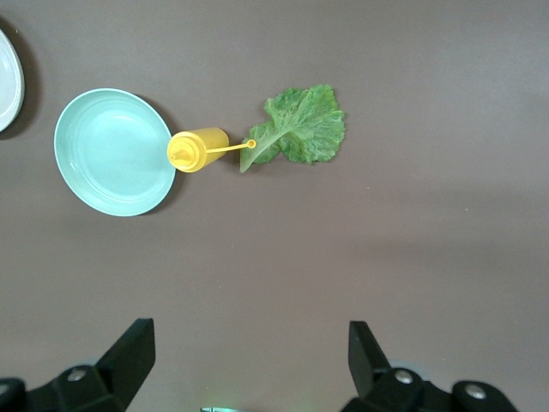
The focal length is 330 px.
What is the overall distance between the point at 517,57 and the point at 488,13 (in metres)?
0.072

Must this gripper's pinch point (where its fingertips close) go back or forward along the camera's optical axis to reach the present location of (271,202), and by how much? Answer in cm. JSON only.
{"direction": "forward", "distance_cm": 37.5}

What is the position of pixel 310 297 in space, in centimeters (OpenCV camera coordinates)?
(6.0, 15.7, 57.9)

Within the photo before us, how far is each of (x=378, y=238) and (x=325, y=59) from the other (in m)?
0.285

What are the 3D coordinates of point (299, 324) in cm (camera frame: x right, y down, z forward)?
(4.2, 21.2, 59.7)

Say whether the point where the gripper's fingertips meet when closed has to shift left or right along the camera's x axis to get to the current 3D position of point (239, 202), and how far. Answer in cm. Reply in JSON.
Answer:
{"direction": "left", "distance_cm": 5.0}

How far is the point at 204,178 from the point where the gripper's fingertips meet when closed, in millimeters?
405

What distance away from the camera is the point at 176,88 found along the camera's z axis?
0.504 meters

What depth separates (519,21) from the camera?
1.432 ft

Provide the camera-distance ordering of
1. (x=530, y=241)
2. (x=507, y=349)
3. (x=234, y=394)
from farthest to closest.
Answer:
(x=234, y=394), (x=507, y=349), (x=530, y=241)

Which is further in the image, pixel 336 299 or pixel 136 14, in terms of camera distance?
pixel 336 299

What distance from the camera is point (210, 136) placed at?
43.0 cm

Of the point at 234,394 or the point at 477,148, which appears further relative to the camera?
the point at 234,394

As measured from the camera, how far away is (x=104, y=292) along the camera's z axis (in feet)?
2.031

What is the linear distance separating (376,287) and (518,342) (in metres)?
0.264

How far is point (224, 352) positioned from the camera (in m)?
0.630

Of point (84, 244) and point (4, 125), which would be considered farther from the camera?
point (84, 244)

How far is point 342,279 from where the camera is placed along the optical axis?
0.564 meters

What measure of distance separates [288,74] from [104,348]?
62.3cm

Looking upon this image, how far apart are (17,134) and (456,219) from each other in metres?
0.729

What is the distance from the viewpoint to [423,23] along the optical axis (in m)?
0.448

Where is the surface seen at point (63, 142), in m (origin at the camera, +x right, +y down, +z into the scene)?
(-0.340, -0.104, 0.523)

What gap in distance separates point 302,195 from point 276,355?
313 mm

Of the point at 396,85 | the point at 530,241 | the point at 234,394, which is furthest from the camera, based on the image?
the point at 234,394

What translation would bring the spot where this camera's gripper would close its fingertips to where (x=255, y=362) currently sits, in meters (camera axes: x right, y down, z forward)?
(-0.030, 0.236, 0.466)

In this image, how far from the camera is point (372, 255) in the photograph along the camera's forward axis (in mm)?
547

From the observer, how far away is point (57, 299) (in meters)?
0.634
